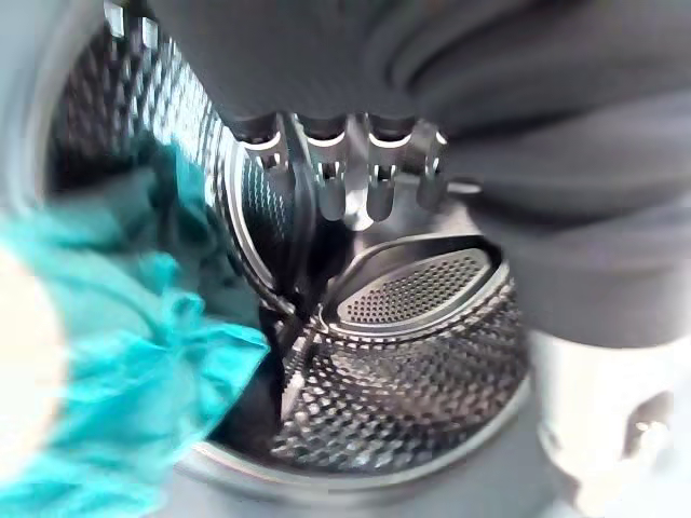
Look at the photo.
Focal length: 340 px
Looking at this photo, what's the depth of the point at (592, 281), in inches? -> 2.1 inches
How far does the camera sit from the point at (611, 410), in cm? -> 6.6 centimeters
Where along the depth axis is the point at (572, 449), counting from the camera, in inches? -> 2.9 inches
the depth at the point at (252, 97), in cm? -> 6.3 centimeters
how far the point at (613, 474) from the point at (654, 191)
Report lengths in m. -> 0.066 meters
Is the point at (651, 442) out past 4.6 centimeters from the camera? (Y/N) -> Y
